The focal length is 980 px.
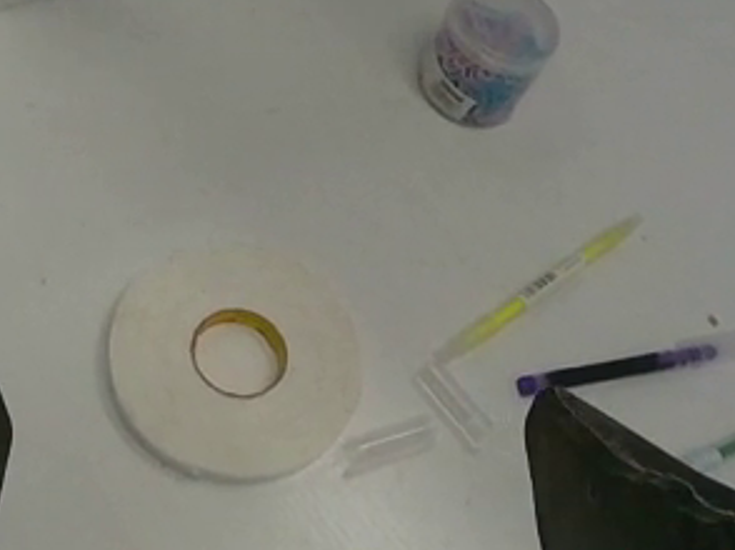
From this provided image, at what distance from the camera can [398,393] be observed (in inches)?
17.30

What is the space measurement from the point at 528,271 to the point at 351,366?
0.119 meters

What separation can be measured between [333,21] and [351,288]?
0.171 metres

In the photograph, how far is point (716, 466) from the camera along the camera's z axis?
1.552 ft

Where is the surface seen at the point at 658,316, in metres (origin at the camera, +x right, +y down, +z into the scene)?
(0.148, 0.021, 0.511)

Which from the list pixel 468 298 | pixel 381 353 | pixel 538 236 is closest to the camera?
pixel 381 353

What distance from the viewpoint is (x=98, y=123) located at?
0.463 meters

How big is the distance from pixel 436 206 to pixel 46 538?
25.0 centimetres

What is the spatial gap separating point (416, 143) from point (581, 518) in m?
0.406

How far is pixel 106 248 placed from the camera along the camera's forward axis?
43.0 centimetres

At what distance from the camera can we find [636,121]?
581 mm

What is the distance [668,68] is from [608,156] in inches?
3.83

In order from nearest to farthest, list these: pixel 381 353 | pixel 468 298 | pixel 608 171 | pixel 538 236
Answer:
pixel 381 353
pixel 468 298
pixel 538 236
pixel 608 171

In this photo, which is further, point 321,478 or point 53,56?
point 53,56

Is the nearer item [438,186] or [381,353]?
[381,353]

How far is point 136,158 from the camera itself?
1.507 ft

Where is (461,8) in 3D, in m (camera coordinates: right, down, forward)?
(0.047, -0.136, 0.507)

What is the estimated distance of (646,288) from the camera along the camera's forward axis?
20.34 inches

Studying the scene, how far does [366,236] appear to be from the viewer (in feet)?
1.568

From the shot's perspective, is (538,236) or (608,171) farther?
(608,171)

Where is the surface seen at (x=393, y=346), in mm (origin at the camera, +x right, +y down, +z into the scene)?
(12, 33, 451)

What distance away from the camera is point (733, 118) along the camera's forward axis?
60.9cm

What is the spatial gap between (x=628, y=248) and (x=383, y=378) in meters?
0.168
